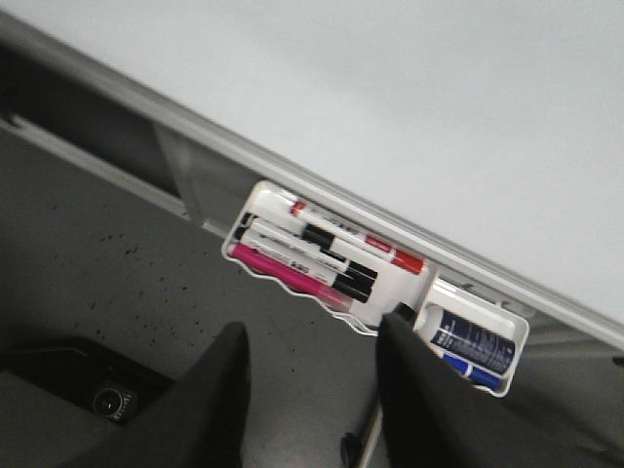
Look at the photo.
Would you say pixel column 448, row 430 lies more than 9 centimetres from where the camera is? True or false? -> False.
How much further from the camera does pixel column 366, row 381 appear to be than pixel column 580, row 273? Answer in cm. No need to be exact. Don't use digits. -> Eighty-two centimetres.
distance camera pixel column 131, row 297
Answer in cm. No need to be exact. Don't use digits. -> One hundred eleven centimetres.
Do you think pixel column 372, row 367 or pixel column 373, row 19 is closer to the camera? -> Pixel column 373, row 19.
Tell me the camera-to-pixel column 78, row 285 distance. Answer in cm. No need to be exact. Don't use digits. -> One hundred ten centimetres.
